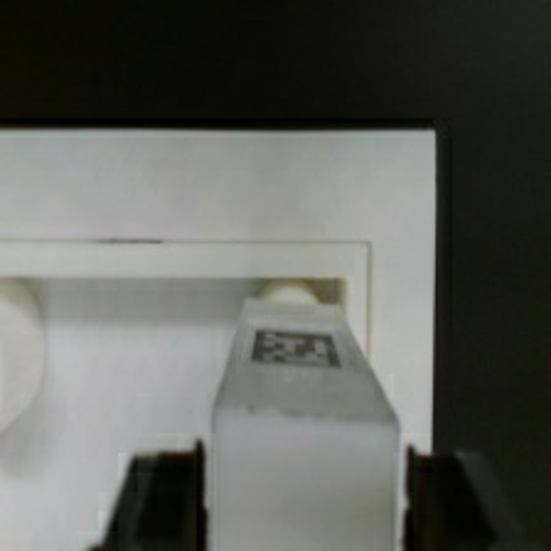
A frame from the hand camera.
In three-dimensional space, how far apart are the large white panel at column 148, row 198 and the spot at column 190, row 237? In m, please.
About 0.015 meters apart.
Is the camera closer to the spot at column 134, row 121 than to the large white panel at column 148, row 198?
no
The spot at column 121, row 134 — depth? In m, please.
0.123 meters from the camera.
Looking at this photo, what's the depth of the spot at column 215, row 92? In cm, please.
That's 15.0 centimeters.
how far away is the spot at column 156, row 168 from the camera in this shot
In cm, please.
About 12.4 centimeters from the camera.
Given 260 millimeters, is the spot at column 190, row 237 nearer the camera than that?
yes
